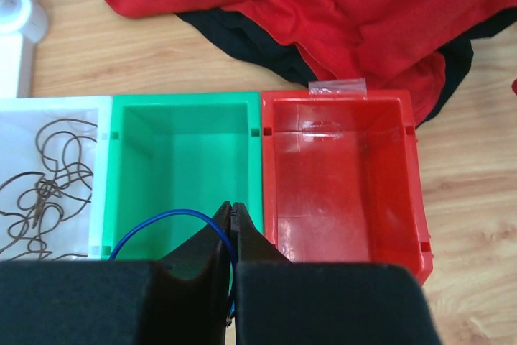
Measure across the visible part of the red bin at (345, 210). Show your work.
Real size ≈ 11.8 cm
Edges: (264, 188), (420, 186)
Size in pixels = √((420 − 264)² + (188 − 186)²) = 156 px
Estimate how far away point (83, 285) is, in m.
0.032
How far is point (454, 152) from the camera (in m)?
0.316
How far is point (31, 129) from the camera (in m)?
0.283
